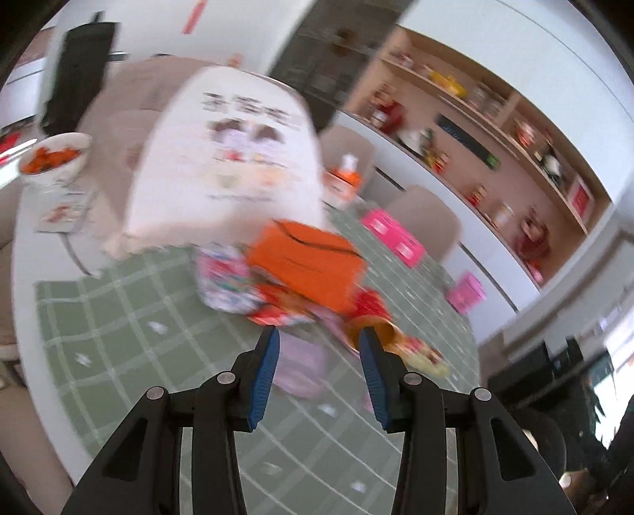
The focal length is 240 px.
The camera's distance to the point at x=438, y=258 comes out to 103.1 cm.
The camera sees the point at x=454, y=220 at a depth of 100.9 cm.
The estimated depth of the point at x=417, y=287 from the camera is 55.4 cm.
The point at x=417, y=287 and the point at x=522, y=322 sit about 308.7 cm from each other.
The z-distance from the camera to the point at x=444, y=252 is 101.8 cm.
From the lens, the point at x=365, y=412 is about 26.7 cm away.
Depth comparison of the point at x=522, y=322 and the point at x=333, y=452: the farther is the point at x=522, y=322.
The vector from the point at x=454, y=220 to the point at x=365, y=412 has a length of 102.6 cm.
